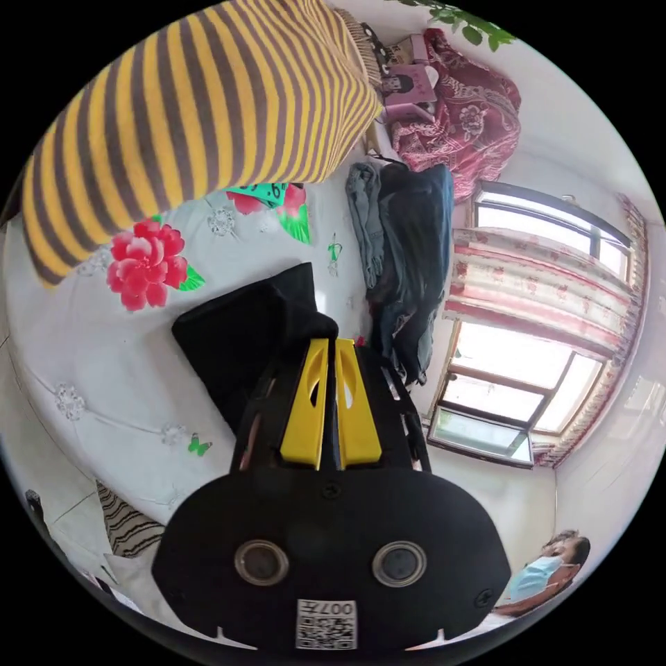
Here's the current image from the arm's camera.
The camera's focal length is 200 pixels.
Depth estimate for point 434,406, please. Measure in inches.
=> around 101.3 inches
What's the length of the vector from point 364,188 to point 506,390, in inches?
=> around 116.9 inches
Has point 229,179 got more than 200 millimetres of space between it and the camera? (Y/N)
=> N
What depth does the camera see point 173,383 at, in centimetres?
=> around 18.1 centimetres
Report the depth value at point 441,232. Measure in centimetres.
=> around 42.7 centimetres
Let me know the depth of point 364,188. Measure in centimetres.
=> around 41.7 centimetres
